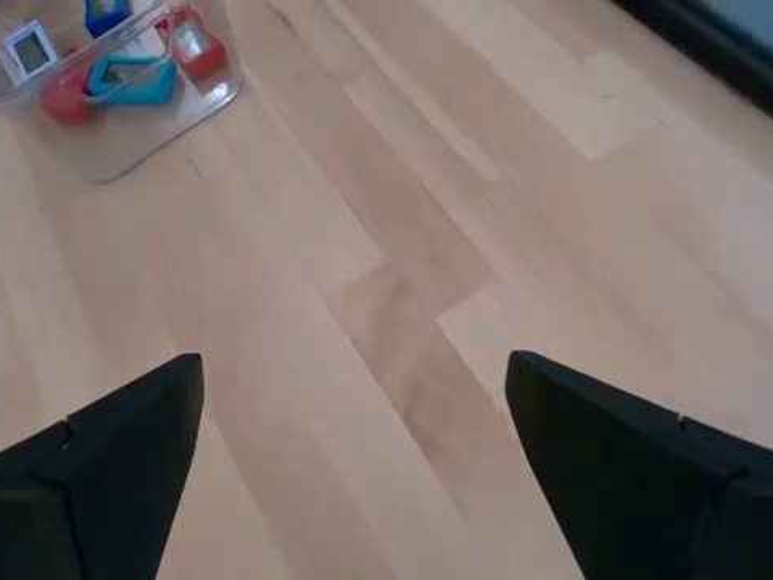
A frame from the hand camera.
(1) How far should the hand move laterally to line up with the blue clock at pixel x=129, y=81? In cm, please. Leave out the unit. Count left as positive.
Solution: 15.4
(2) How far does the TCP still need to travel forward to reach the level of the blue clock at pixel x=129, y=81? In cm, please. Leave out the unit.
Solution: 34.3
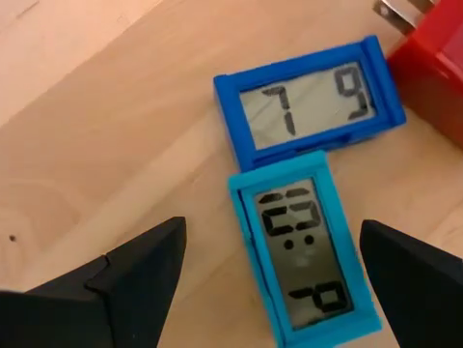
(3) How far should the hand move laterally to line up with the grey display at pixel x=308, y=270? In cm, please. Leave out the unit. Count left as positive.
Solution: -1.1
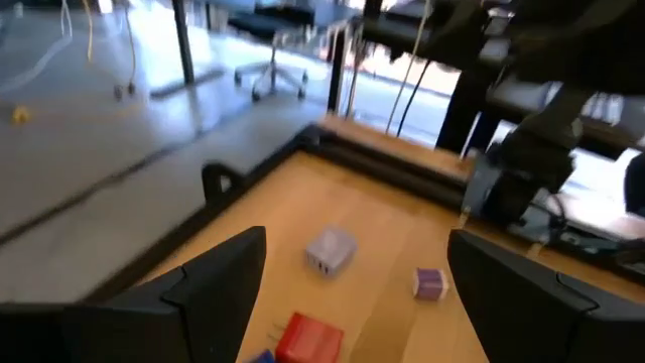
(4) How far should the hand move laterally to line up with the red block at pixel x=309, y=342? In cm, please. Leave out the unit. Count left as positive.
Solution: 2.6
